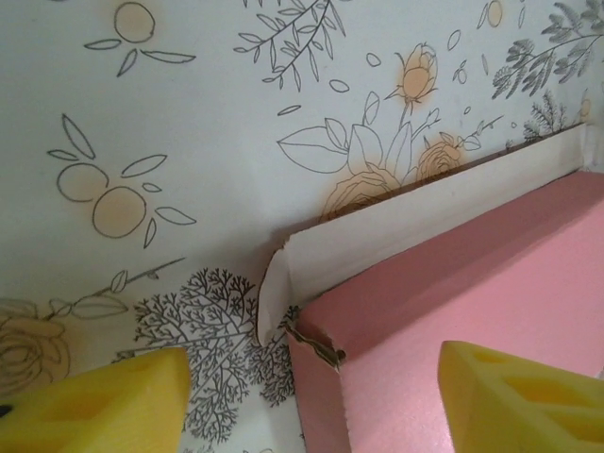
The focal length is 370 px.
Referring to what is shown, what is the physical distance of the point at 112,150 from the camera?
0.083 metres

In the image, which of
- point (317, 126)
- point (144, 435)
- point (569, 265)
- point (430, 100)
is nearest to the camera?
point (144, 435)

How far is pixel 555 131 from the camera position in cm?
18.8

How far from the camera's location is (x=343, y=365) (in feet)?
0.328

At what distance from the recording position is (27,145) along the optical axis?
7.5 cm

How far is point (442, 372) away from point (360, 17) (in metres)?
0.103

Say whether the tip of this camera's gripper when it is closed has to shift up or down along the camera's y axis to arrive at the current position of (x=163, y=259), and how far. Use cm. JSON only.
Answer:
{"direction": "up", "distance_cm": 2.6}

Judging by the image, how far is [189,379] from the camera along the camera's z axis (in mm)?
96

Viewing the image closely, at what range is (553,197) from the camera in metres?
0.175

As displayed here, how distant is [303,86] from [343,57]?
17 mm

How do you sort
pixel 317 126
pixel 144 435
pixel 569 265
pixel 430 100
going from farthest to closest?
pixel 569 265 > pixel 430 100 > pixel 317 126 > pixel 144 435

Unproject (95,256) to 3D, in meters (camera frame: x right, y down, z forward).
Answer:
(-0.050, 0.007, 0.087)

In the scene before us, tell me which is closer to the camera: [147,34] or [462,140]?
[147,34]

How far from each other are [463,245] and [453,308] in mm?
32

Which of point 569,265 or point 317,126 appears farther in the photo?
point 569,265

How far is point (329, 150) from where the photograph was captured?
11.5 centimetres

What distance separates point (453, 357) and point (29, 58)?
109 millimetres

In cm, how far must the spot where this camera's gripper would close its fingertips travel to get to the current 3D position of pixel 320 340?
1.5

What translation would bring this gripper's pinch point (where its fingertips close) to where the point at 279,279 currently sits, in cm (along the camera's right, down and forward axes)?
(-1.0, -1.8, 2.2)

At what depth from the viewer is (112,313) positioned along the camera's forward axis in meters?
0.092

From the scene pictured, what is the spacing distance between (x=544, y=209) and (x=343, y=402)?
0.421ft

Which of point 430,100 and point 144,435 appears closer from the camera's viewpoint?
point 144,435

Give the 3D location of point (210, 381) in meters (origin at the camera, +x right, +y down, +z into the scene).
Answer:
(-0.029, 0.047, 0.112)

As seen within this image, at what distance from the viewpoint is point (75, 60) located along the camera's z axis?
7.6 cm

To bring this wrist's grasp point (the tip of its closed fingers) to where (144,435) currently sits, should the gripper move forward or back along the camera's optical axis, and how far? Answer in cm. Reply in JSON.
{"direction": "back", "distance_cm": 2.2}

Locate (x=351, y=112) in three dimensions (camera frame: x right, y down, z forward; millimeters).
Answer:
(15, -36, 116)

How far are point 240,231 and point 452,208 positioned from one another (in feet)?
0.301
